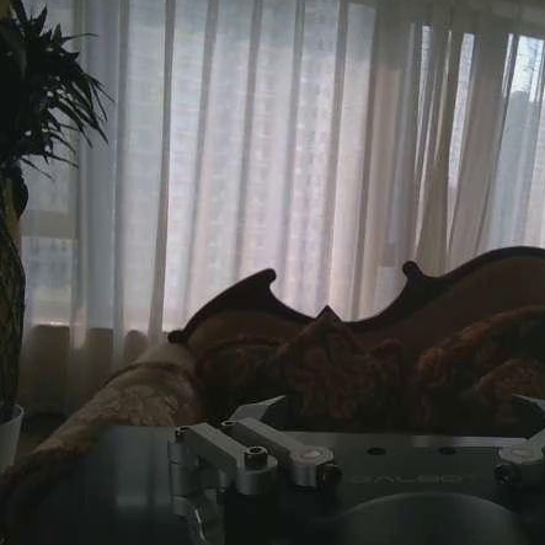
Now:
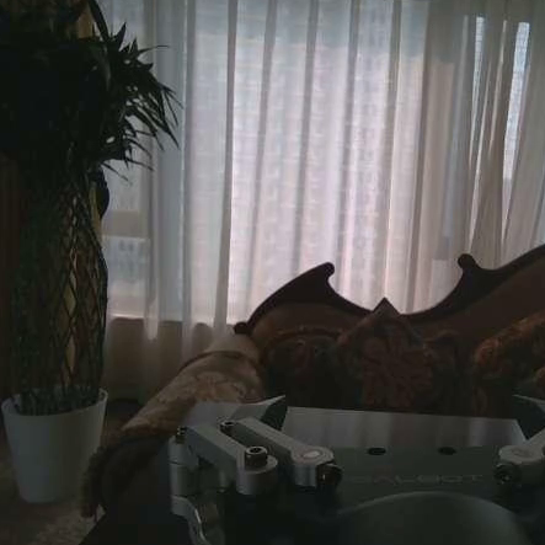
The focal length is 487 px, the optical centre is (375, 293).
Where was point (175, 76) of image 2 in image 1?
[105, 69]
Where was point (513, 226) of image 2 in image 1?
[458, 234]
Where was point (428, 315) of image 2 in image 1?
[372, 323]
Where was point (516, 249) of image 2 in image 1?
[460, 256]
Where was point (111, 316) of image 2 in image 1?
[32, 324]
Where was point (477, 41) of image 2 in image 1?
[424, 49]
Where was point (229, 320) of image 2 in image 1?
[165, 327]
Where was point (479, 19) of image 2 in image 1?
[425, 27]
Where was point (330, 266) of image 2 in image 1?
[271, 272]
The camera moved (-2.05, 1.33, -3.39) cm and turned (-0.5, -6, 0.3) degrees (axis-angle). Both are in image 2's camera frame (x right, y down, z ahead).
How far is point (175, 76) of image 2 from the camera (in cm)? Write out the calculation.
Match in image 1: (105, 69)
Lens distortion: small
Without the rotation = (105, 69) rotated by (0.5, 6, -0.3) degrees = (166, 76)
Parallax in x = 166 − 175 = -9 px, too small to triangulate
Depth by eye ≈ 236.1 cm
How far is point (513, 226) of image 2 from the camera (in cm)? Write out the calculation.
Match in image 1: (458, 234)
Lens distortion: small
Without the rotation = (458, 234) rotated by (0.5, 6, -0.3) degrees = (511, 228)
Parallax in x = 511 − 513 = -2 px, too small to triangulate
Depth by eye ≈ 259.1 cm
